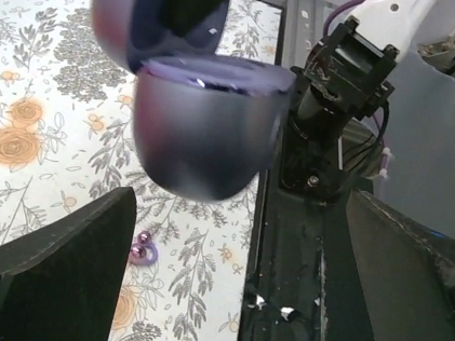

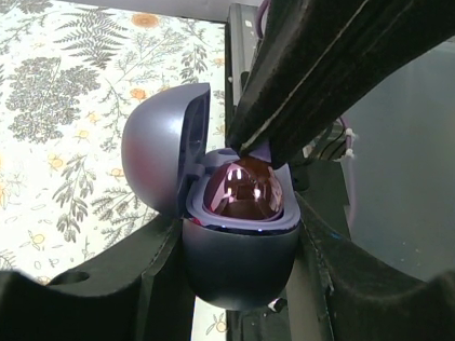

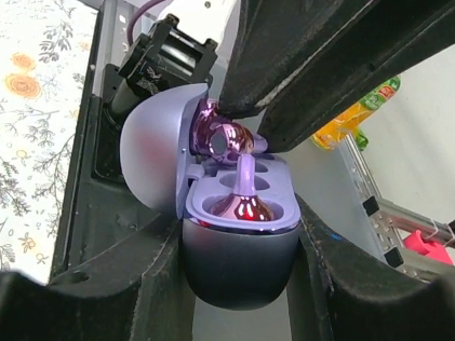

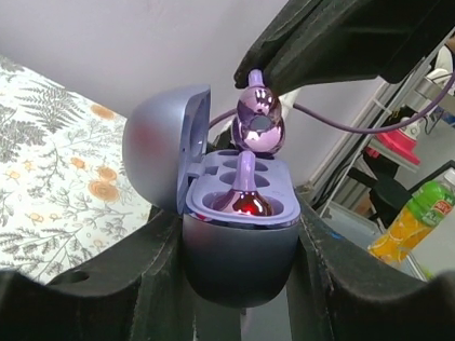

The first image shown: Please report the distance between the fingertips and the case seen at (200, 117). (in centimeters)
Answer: 7.9
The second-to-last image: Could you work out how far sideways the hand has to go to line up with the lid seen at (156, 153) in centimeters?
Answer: left 2.0
